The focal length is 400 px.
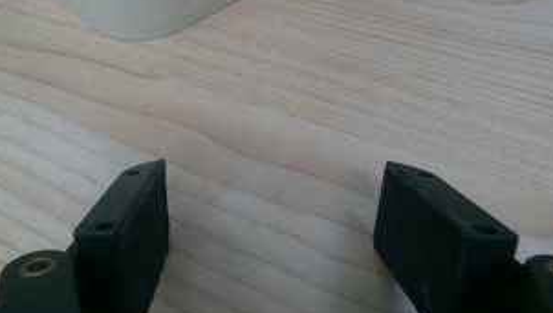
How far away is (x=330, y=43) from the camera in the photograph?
15.1 cm

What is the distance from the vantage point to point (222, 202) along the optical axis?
0.369ft

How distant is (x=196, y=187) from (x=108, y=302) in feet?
0.174

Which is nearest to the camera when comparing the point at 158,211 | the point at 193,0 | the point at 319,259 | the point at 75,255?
the point at 75,255

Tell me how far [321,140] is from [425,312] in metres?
0.062

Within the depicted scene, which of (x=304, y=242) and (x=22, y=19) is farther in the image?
(x=22, y=19)

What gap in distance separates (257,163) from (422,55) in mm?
76

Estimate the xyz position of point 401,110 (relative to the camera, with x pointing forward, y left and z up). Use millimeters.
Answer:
(136, -41, 15)

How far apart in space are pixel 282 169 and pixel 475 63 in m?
0.084

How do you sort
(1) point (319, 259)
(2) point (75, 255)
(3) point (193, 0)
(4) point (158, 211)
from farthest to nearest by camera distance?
(3) point (193, 0) > (1) point (319, 259) > (4) point (158, 211) > (2) point (75, 255)

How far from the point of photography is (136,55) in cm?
14.0

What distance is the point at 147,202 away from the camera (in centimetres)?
7.6

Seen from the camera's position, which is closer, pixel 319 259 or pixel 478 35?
pixel 319 259

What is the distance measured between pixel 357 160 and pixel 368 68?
39 mm

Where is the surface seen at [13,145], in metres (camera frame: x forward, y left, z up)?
(0.116, 0.082, 0.004)

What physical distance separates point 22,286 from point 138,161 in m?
0.065

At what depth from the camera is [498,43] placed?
6.20 inches

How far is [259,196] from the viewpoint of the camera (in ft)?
0.375

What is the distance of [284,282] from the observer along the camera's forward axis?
0.334 feet

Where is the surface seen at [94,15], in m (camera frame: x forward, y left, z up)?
(0.138, 0.065, 0.050)

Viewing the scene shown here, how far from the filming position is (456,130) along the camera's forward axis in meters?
0.134

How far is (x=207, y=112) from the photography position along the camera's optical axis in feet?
0.423

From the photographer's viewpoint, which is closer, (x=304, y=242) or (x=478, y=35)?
(x=304, y=242)
